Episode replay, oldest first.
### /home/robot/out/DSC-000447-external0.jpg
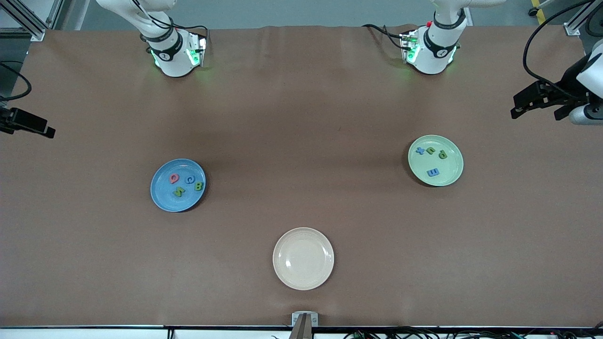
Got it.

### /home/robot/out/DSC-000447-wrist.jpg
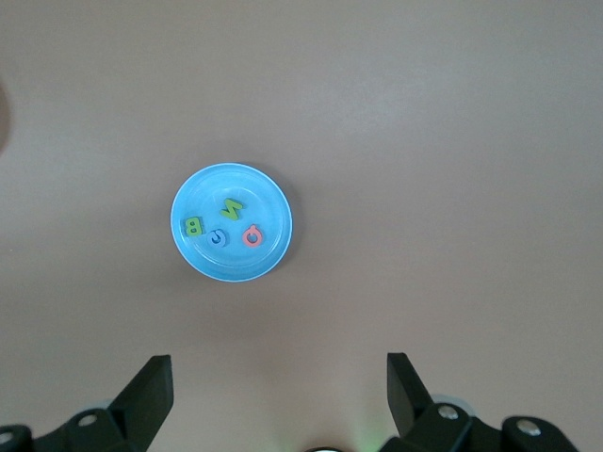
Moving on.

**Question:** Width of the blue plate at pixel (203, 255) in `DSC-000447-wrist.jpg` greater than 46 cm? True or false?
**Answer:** false

